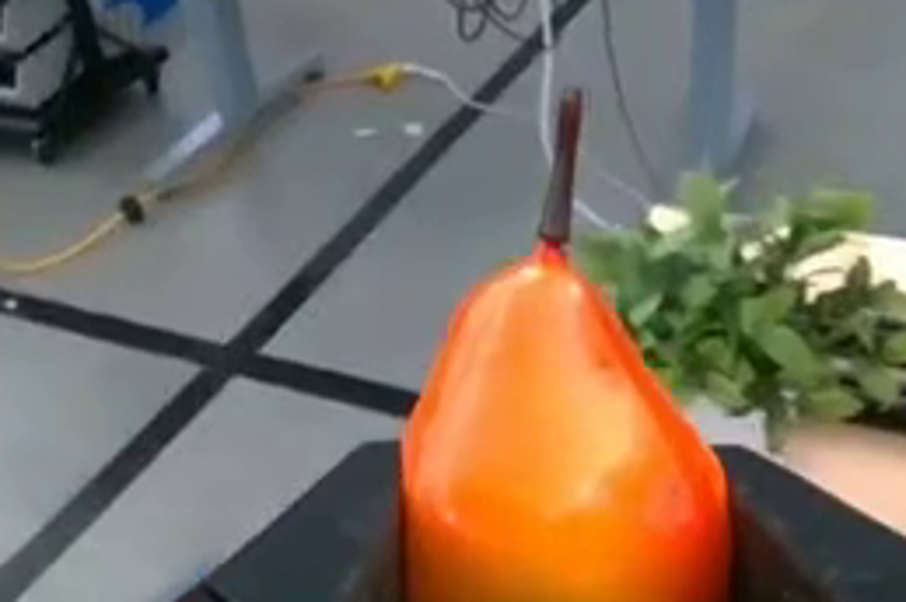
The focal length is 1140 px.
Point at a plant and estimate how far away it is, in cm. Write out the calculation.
Location: (764, 316)
Opposite edges: (689, 175), (843, 417)
Size in pixels = sqrt((843 - 689)^2 + (417 - 175)^2) = 287 px
True size ≈ 12.5 cm
Distance from the camera = focal length * true size / size in pixels = 1140 * 12.5 / 287 = 49.7 cm
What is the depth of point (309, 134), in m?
2.824
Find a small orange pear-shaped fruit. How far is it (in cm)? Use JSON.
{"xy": [568, 540], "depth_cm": 8.9}
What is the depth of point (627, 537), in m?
0.090
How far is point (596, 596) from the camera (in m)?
0.089
